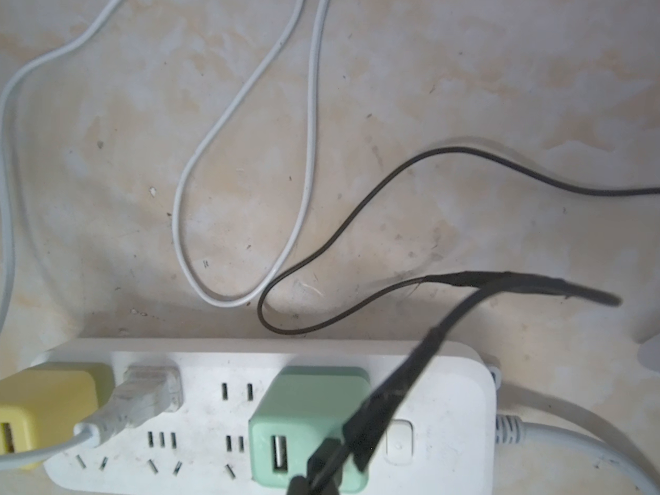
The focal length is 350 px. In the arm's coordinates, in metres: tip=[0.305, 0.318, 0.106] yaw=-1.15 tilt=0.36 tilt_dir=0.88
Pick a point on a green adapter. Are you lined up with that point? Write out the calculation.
Green adapter: pixel (314, 397)
Where the gripper would land: (327, 424)
Error right in the picture ~ -0.007 m
Error up in the picture ~ 0.002 m
Picture right, in the arm's axes = (cos(yaw), sin(yaw)) = (cos(-1.15), sin(-1.15)) = (0.408, -0.913)
Picture up, in the arm's axes = (-sin(yaw), cos(yaw)) = (0.913, 0.408)
Move = error right * picture right + error up * picture up = -0.007 * (0.408, -0.913) + 0.002 * (0.913, 0.408) = (-0.001, 0.007) m
New position = tip + move = (0.305, 0.318) + (-0.001, 0.007) = (0.304, 0.325) m
Distance to move = sqrt((-0.001)**2 + 0.007**2) = 0.007 m
Lined up (within 0.02 m)? 0.007 < 0.02, so yes
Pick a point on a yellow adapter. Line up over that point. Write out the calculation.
Yellow adapter: pixel (24, 413)
Where the gripper would land: (327, 424)
Error right in the picture ~ -0.114 m
Error up in the picture ~ -0.004 m
Picture right, in the arm's axes = (cos(yaw), sin(yaw)) = (cos(-1.15), sin(-1.15)) = (0.408, -0.913)
Picture up, in the arm's axes = (-sin(yaw), cos(yaw)) = (0.913, 0.408)
Move = error right * picture right + error up * picture up = -0.114 * (0.408, -0.913) + (-0.004) * (0.913, 0.408) = (-0.050, 0.102) m
New position = tip + move = (0.305, 0.318) + (-0.050, 0.102) = (0.255, 0.420) m
Distance to move = sqrt((-0.050)**2 + 0.102**2) = 0.114 m
Already lined up (within 0.02 m)? 0.114 >= 0.02, so no
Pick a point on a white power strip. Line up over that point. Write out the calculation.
White power strip: pixel (185, 456)
Where the gripper would land: (327, 424)
Error right in the picture ~ -0.075 m
Error up in the picture ~ -0.044 m
Picture right, in the arm's axes = (cos(yaw), sin(yaw)) = (cos(-1.15), sin(-1.15)) = (0.408, -0.913)
Picture up, in the arm's axes = (-sin(yaw), cos(yaw)) = (0.913, 0.408)
Move = error right * picture right + error up * picture up = -0.075 * (0.408, -0.913) + (-0.044) * (0.913, 0.408) = (-0.071, 0.051) m
New position = tip + move = (0.305, 0.318) + (-0.071, 0.051) = (0.234, 0.369) m
Distance to move = sqrt((-0.071)**2 + 0.051**2) = 0.087 m
Already lined up (within 0.02 m)? 0.087 >= 0.02, so no
